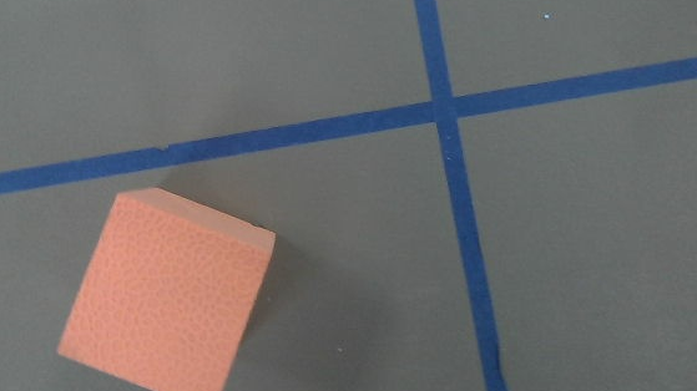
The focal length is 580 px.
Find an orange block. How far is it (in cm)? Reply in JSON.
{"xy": [175, 275], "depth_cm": 20.5}
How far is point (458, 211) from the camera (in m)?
0.27
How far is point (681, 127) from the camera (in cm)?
27.1
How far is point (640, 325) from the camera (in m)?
0.27
